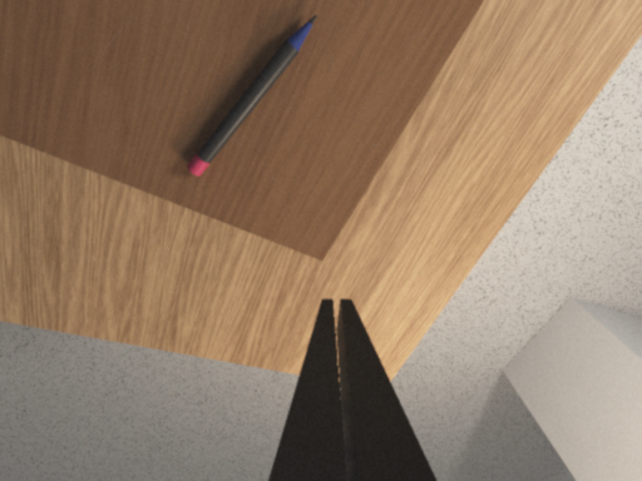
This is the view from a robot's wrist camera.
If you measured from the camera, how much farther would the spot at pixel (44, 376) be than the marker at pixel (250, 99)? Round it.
Roughly 1.1m farther from the camera.
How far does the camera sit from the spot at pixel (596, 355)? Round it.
I'd say 1.3m.
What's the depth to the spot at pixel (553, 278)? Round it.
It's 1.4m away.
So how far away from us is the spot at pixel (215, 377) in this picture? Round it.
1.5m.
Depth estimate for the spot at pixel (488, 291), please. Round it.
Roughly 1.4m from the viewpoint.
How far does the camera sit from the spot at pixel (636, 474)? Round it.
1.1m or so.
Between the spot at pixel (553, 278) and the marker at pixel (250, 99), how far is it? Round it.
approx 1.5m
